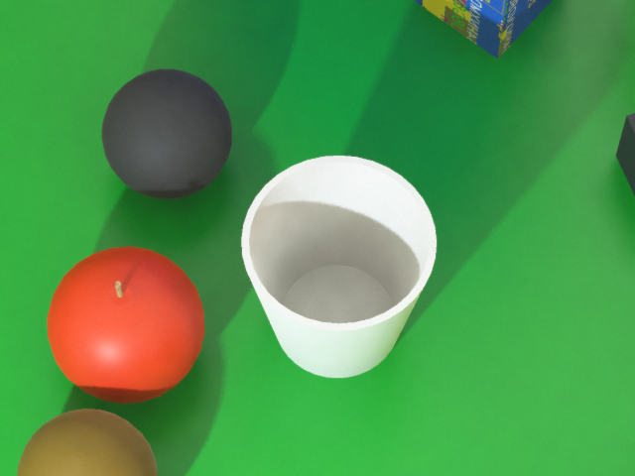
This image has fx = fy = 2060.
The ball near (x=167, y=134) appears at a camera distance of 86.9 cm.
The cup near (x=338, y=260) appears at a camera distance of 89.4 cm.
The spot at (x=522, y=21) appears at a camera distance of 94.2 cm.
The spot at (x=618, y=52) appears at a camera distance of 95.0 cm.
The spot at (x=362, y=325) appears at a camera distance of 80.5 cm.
